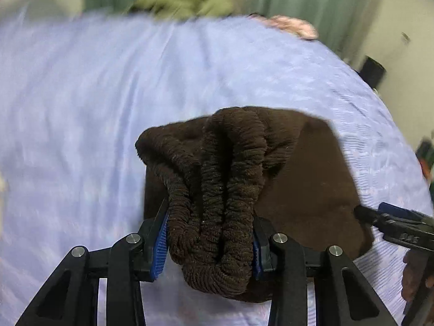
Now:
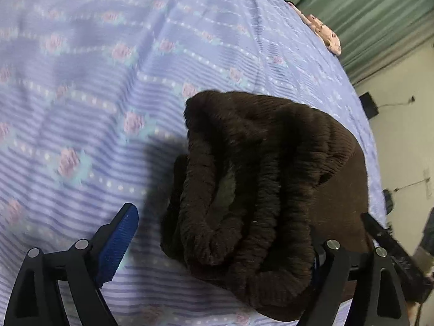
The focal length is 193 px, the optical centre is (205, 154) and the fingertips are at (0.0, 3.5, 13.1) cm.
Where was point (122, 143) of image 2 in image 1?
[123, 186]
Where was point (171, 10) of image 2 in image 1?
[137, 82]
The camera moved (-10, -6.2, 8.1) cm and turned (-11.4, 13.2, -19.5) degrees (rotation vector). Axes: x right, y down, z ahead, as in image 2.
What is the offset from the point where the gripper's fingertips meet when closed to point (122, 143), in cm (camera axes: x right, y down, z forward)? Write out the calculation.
Match in image 1: (123, 186)
Lens distortion: too large to triangulate
Depth by eye ≈ 12.8 cm
Right of the camera ≈ -5.9 cm
Down from the camera ≈ -0.7 cm
Offset = (right, down, depth) − fingertips = (-5.9, -0.7, 12.8) − (0.0, 3.5, 13.1) = (-5.9, -4.2, -0.3) cm
If I closed now, would that point be between the fingertips? no
